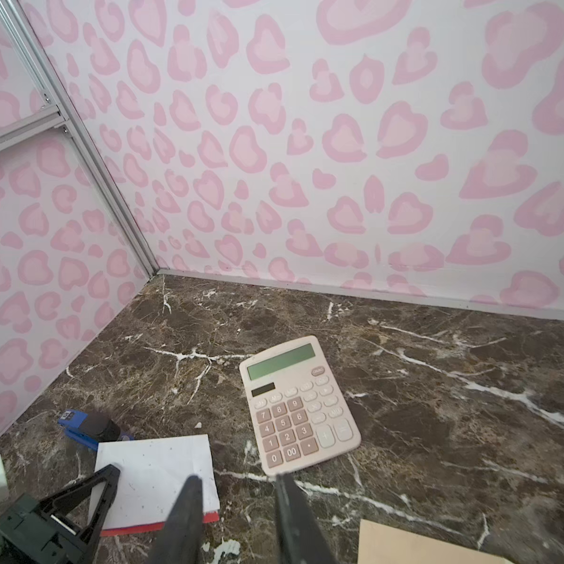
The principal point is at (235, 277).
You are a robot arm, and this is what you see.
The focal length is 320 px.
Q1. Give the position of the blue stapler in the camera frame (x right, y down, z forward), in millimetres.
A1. -206, 189, 445

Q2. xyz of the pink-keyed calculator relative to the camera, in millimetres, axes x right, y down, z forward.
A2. 81, 159, 387

